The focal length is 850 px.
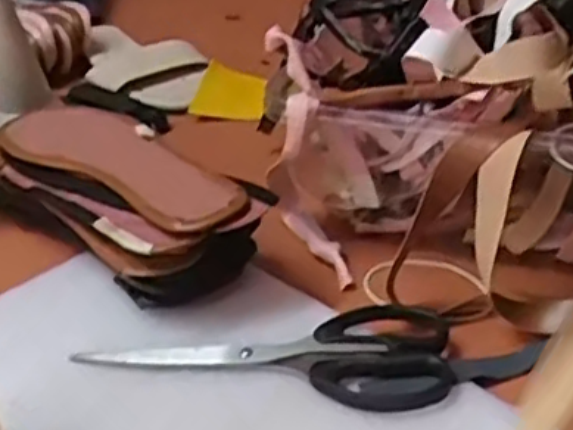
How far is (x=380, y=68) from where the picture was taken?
22.67 inches

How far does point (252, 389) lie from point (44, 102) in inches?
13.89

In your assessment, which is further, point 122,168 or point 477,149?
point 122,168

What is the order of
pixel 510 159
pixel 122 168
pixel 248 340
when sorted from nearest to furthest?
pixel 510 159
pixel 248 340
pixel 122 168

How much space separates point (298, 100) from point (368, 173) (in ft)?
0.228

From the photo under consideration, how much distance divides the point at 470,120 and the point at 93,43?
46.4cm

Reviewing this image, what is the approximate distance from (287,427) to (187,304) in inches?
4.57

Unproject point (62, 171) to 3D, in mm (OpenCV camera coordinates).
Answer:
(-143, -28, 546)

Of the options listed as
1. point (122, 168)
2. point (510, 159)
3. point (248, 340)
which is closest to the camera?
point (510, 159)

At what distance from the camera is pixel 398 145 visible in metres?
0.512

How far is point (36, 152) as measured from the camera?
1.877 ft

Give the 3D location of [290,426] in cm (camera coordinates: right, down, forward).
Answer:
(0.2, 10.4, 41.8)

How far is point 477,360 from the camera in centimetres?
46.0

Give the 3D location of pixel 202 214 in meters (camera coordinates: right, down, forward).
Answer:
(-0.046, 0.000, 0.471)

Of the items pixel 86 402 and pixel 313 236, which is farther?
pixel 313 236

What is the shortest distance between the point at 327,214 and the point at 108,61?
13.16 inches

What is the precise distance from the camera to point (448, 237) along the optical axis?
1.775 feet

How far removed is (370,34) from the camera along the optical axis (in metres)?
0.599

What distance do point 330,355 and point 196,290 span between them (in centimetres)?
9.8

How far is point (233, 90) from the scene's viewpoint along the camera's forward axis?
2.405 ft

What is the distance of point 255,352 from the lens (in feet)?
1.505

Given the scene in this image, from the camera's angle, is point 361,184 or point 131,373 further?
point 361,184

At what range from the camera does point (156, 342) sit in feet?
1.568
